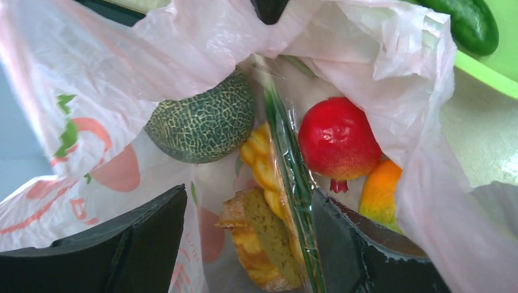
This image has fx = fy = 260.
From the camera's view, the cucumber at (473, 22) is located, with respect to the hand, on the right.
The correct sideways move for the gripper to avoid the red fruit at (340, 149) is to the left.
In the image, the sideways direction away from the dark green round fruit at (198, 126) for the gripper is right.
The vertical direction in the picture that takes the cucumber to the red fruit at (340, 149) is down.
